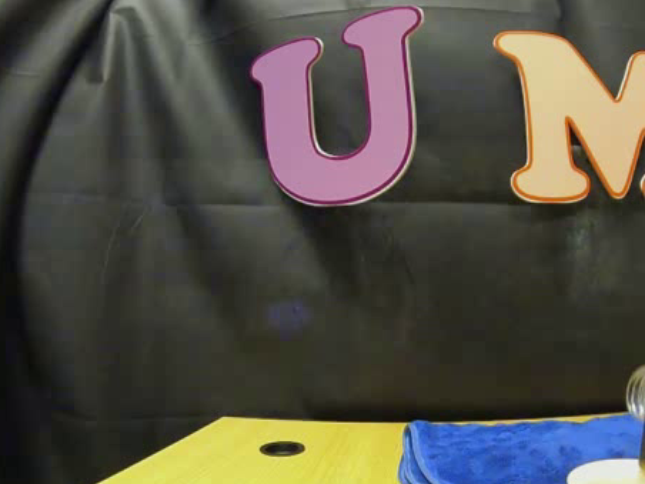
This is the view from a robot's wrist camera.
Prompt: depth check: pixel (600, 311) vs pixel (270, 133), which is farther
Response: Pixel (270, 133)

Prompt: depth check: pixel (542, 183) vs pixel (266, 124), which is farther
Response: Pixel (266, 124)

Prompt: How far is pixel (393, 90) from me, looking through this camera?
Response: ~0.545 m

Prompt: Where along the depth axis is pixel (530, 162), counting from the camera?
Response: ~0.561 m

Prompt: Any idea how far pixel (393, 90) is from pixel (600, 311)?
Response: ~0.437 m

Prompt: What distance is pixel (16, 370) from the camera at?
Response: ~0.536 m

